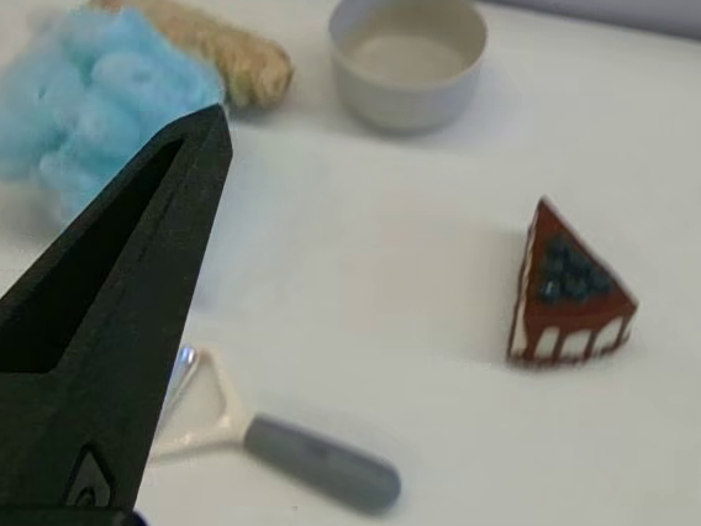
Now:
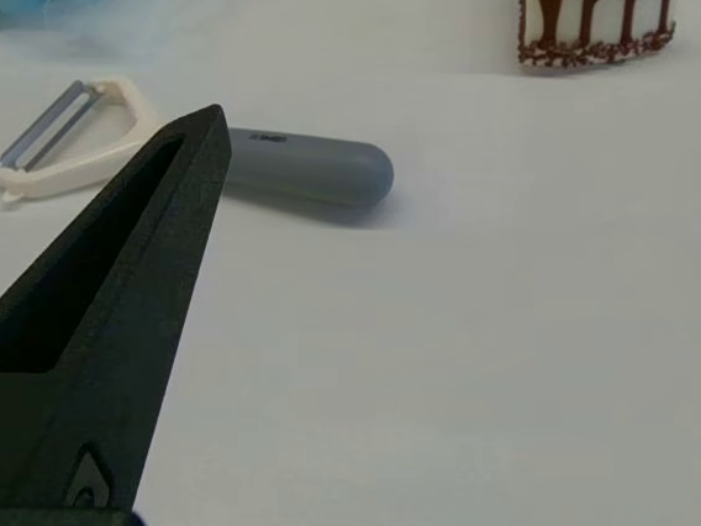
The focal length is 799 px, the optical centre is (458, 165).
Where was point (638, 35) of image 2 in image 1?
[599, 347]
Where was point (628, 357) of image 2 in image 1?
out of view
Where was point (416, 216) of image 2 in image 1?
[411, 513]
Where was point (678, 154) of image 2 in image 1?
[606, 472]
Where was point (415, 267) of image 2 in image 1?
out of view
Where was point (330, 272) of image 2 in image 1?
out of view
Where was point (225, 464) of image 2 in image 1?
out of view
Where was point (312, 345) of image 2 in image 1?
out of view
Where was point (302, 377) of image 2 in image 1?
out of view
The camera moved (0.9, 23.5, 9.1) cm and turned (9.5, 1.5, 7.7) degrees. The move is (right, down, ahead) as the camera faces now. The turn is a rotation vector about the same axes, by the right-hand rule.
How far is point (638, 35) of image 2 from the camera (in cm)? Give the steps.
In image 1: (599, 347)
Lens distortion: small
Without the rotation = (599, 347) rotated by (-9.5, -1.5, -7.7) degrees = (618, 471)
Parallax in y = 471 − 35 = 436 px
Pixels from centre = 471 − 165 = 306 px
Depth = (focal length × move down − pixels from centre × move ahead) / parallax = (799 × 23.5 − 306 × 9.1) / 436 = (18776.5 − 2784.6) / 436 = 15991.9 / 436 = 36.7 cm
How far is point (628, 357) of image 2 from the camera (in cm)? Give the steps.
In image 1: out of view, so can't triangulate
Estimated depth ≈ 24.5 cm
